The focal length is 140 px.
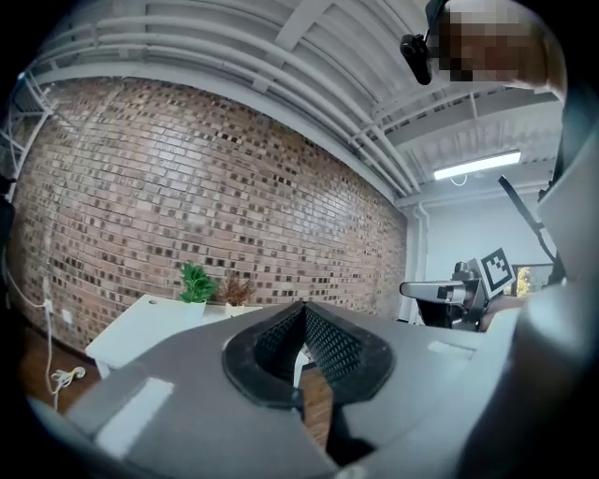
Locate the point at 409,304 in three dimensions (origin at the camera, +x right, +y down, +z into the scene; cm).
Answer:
(226.0, 140.7, 238.0)

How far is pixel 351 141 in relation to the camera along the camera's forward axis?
4.431 feet

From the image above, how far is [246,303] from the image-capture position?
919 mm

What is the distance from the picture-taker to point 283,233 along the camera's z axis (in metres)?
1.103

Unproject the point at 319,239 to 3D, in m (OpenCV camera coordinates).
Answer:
(0.166, 0.020, 1.304)

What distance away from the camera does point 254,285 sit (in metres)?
0.957

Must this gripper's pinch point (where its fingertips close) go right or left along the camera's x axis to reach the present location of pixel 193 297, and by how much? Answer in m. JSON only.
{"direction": "left", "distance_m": 0.558}

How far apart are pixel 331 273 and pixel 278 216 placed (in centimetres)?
77.3

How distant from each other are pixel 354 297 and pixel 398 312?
74.73 inches

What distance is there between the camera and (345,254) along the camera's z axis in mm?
1505

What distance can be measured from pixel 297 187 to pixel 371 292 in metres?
1.688

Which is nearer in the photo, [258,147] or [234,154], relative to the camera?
[234,154]

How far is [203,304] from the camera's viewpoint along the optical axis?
1.978 feet

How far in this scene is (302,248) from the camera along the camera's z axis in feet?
3.933

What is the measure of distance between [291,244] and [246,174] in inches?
25.38

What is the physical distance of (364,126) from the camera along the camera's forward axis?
1.162m

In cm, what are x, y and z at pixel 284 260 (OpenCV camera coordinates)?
(-13.3, 18.1, 110.2)

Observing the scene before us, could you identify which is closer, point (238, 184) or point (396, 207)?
point (238, 184)

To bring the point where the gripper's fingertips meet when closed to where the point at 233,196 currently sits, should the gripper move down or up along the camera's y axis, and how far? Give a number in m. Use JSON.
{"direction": "up", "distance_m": 0.337}

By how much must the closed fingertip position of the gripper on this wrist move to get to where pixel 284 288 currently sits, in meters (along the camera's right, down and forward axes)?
(-0.150, 0.355, 0.976)

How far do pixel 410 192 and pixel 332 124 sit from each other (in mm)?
1880

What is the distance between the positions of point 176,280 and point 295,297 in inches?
34.73

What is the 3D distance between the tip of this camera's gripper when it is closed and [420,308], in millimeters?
228

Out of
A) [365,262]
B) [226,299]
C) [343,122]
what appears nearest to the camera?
[226,299]

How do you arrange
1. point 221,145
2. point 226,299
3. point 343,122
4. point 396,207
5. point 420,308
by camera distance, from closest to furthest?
point 420,308 → point 226,299 → point 221,145 → point 343,122 → point 396,207

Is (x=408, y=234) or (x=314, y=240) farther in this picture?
(x=408, y=234)

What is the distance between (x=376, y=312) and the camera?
1.896 metres
